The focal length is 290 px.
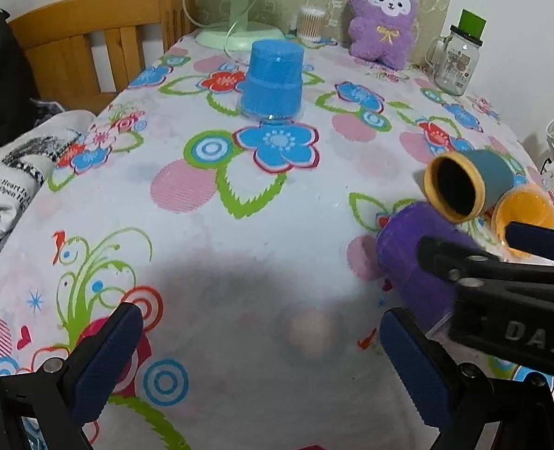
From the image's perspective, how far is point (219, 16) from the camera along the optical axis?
1.670ft

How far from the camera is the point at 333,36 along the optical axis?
21.10 inches

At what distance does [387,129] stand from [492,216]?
162mm

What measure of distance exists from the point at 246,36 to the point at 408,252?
1.522ft

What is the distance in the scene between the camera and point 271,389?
143 mm

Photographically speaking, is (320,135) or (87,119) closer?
(320,135)

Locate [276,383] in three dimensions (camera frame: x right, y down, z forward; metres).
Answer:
(0.001, 0.090, 0.145)

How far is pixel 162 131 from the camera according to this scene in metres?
0.266

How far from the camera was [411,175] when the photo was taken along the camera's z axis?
0.887 feet

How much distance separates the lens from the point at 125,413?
118 millimetres

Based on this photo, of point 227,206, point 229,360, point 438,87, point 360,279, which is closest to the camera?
point 229,360

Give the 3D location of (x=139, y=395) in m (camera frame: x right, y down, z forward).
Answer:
(-0.076, 0.097, 0.127)

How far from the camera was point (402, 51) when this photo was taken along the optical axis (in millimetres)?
448

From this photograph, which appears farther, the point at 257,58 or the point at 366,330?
the point at 257,58

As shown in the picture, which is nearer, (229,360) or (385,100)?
(229,360)

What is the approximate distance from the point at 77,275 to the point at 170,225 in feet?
0.263

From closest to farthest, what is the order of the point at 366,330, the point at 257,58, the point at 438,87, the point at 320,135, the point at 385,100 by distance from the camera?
the point at 366,330, the point at 257,58, the point at 320,135, the point at 385,100, the point at 438,87

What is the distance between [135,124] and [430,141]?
0.356 m

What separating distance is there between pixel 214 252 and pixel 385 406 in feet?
0.501

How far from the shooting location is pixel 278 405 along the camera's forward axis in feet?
0.450

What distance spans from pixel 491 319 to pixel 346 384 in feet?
0.351

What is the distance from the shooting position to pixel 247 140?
269 millimetres

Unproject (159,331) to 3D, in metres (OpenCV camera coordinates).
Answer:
(-0.070, 0.064, 0.153)
